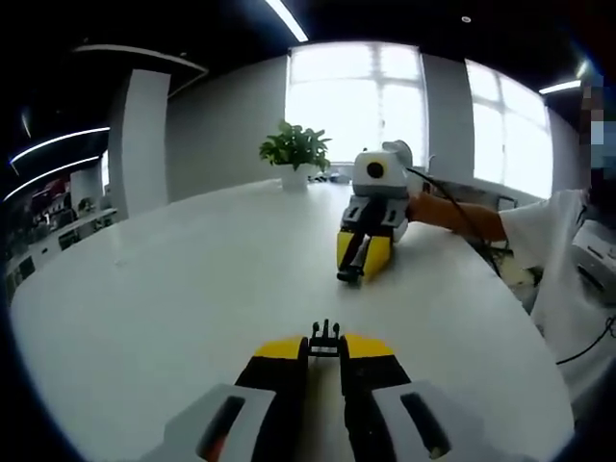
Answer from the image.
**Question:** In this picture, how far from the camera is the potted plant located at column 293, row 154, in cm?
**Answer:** Around 90.5 centimetres.

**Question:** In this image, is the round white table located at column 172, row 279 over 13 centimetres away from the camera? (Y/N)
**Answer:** Y.

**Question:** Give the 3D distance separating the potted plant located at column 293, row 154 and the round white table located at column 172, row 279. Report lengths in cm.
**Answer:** Around 84.2 centimetres.

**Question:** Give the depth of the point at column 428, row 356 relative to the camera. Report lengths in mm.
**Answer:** Around 114 millimetres.

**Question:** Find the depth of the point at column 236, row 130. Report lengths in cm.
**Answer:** Around 225.9 centimetres.

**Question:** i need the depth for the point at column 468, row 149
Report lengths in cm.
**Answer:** Around 178.0 centimetres.

